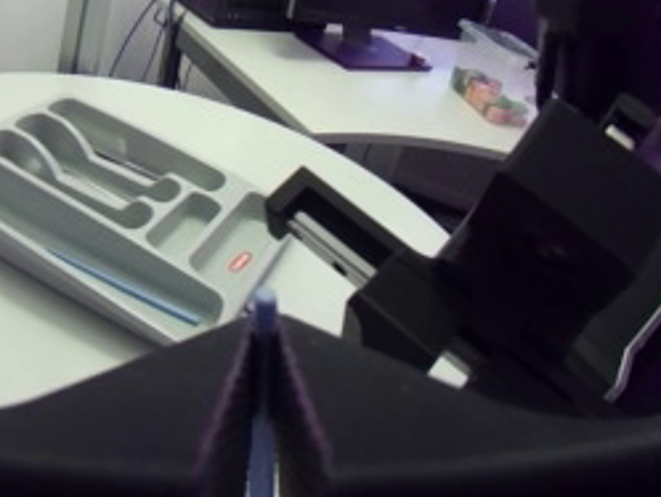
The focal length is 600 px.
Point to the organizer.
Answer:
(35, 248)

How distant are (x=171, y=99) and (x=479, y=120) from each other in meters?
0.763

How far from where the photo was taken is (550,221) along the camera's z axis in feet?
0.438

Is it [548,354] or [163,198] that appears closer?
[548,354]

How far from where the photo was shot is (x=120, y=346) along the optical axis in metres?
0.513

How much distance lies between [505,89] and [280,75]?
0.584 metres

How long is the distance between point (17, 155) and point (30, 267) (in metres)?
0.191

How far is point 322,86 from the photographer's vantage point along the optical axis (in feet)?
4.070

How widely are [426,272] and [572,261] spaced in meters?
0.048

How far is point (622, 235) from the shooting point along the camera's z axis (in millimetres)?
125

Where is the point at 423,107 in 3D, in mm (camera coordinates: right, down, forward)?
(215, -314, 1331)

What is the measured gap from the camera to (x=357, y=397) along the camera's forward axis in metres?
0.064

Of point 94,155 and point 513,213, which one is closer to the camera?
point 513,213

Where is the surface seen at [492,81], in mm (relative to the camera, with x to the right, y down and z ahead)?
(413, -407, 1431)

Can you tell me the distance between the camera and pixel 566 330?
0.162 m

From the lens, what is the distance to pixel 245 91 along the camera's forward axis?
120.7 centimetres

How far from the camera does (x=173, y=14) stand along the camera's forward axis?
137.7 centimetres

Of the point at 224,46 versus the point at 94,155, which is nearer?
the point at 94,155
